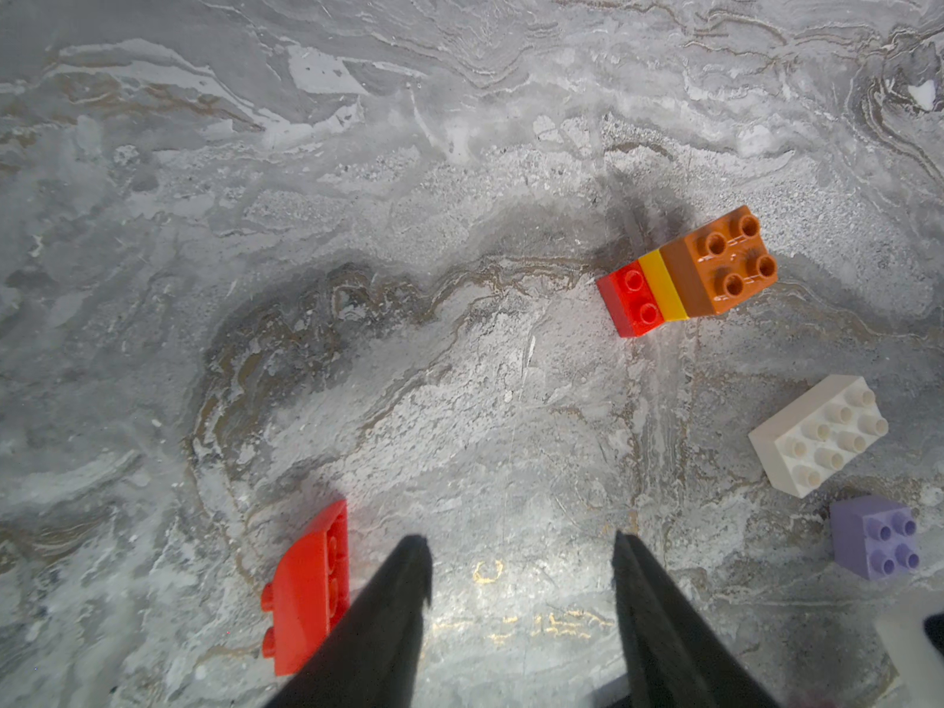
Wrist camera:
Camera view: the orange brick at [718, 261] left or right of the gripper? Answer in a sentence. Relative to the gripper, the orange brick at [718, 261] is on the right.
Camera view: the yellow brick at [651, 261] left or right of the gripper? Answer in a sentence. Relative to the gripper, the yellow brick at [651, 261] is on the right.
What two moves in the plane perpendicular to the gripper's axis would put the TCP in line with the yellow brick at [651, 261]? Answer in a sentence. The alignment correction needed for the yellow brick at [651, 261] in the tool frame is 58 mm to the right and 35 mm up.
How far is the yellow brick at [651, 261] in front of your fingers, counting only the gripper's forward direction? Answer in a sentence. The axial distance from the jaws to the yellow brick at [651, 261] is 112 mm.
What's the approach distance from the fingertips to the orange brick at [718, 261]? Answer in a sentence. In the pointing direction, the distance still to close between the jaws and the orange brick at [718, 261] is 91 mm.
